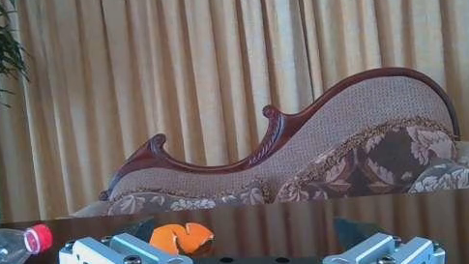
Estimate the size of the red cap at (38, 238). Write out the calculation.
True span ≈ 3.2 cm
Edge pixels: (34, 225), (42, 251)
Span in pixels = √((42 − 34)² + (251 − 225)²) = 27 px
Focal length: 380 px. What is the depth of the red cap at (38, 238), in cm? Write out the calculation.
Depth = focal length × true span / span in pixels = 380 × 3.2 / 27 = 45.0 cm
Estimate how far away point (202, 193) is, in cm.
170.8
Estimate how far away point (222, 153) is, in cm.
236.2
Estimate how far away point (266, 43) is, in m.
2.25
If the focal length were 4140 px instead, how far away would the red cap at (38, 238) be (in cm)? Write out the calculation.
Depth = focal length × true span / span in pixels = 4140 × 3.2 / 27 = 490.7 cm
